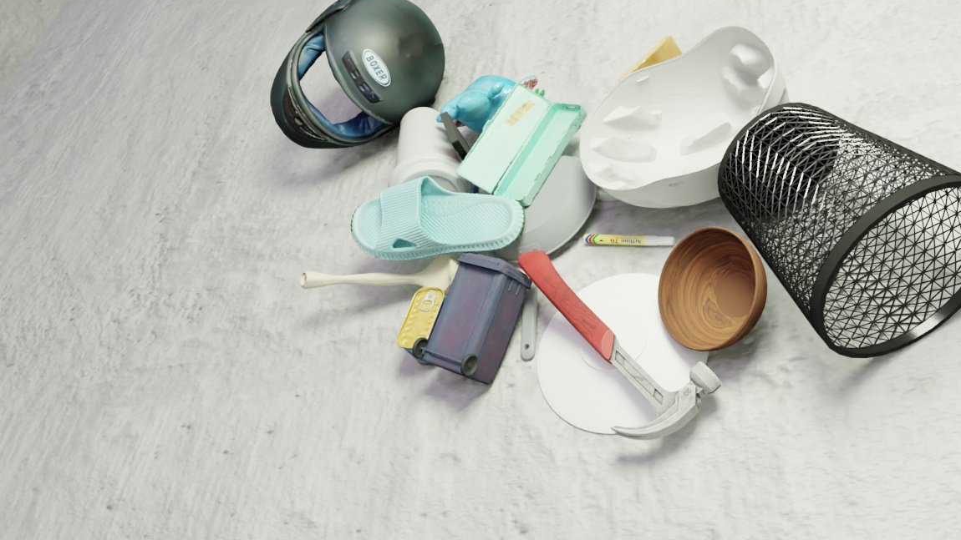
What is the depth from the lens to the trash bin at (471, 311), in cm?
103.3
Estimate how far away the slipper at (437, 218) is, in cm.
111.7
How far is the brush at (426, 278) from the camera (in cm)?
115.6
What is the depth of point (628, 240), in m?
1.06
